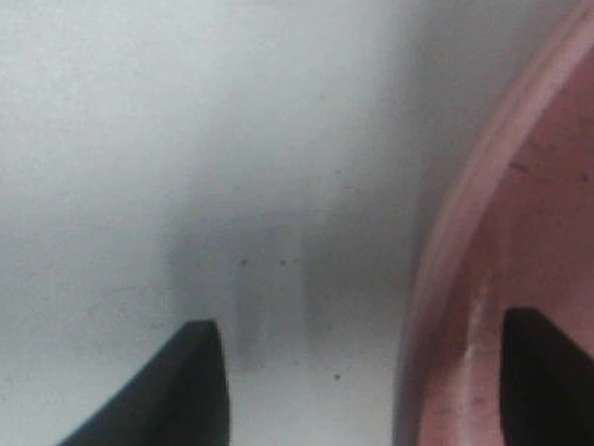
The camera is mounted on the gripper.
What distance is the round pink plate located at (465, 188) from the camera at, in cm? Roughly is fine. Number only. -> 13
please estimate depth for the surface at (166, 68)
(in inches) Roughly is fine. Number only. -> 5
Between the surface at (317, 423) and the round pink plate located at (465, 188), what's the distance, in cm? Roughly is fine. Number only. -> 6
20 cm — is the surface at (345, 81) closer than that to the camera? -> Yes.
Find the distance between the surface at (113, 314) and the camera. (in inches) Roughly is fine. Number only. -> 5
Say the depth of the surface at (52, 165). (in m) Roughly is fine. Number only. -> 0.13
